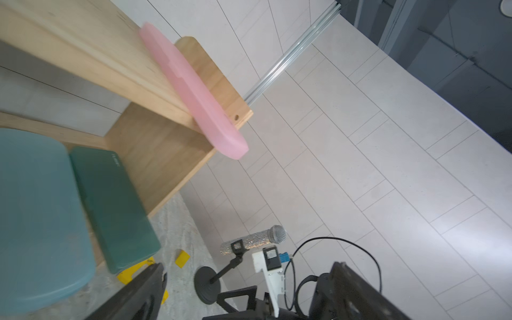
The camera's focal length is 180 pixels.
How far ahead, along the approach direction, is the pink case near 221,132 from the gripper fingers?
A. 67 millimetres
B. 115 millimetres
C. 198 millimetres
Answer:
B.
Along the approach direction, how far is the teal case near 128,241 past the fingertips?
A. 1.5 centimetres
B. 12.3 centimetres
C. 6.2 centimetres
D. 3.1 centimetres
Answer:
B.
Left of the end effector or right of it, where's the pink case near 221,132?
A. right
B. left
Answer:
B.
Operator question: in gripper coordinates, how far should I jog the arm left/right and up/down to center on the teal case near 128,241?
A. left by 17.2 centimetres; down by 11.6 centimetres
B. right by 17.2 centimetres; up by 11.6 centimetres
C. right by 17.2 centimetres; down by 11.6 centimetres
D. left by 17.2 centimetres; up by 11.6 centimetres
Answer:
A.
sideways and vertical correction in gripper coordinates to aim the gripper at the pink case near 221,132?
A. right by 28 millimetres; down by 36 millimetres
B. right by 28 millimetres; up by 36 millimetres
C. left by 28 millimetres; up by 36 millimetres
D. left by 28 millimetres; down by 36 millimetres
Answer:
C.
